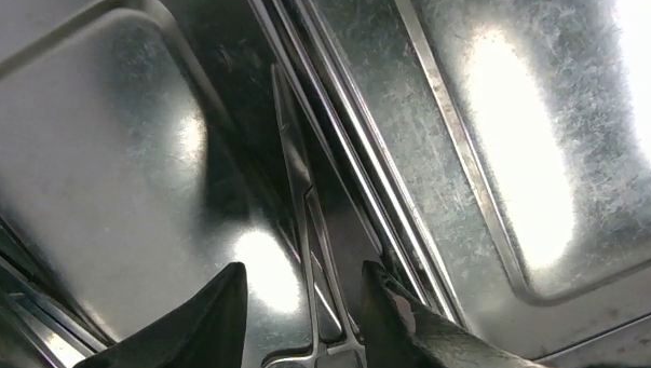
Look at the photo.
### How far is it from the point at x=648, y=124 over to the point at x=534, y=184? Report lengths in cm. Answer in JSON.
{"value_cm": 4.2}

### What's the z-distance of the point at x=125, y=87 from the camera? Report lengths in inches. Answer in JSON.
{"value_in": 6.0}

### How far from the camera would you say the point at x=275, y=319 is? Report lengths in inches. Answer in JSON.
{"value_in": 7.4}

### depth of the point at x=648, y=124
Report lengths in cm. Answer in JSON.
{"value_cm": 16.8}

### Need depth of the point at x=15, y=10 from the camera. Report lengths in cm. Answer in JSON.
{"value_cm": 14.3}

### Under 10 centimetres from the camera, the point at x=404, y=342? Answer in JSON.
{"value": true}

